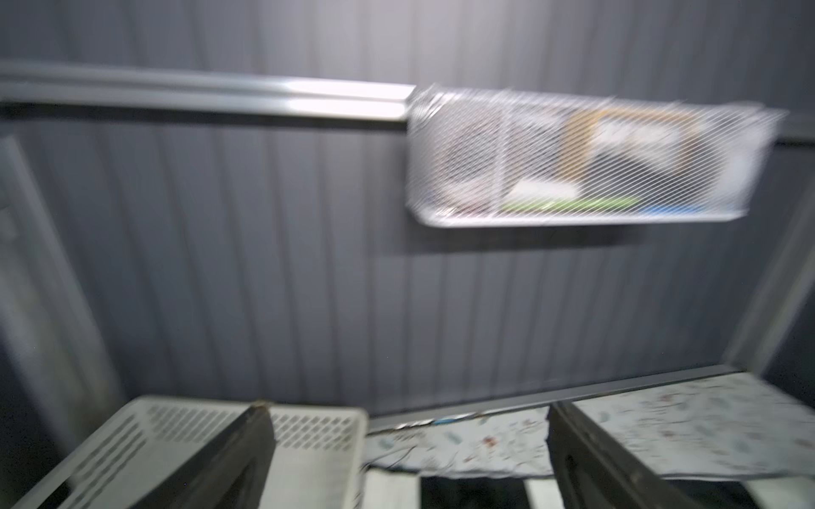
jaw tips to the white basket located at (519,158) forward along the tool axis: 235mm
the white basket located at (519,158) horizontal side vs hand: right
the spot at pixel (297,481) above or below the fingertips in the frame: below
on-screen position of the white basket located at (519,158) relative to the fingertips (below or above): above
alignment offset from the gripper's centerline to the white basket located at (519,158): right 114mm, then up 38mm
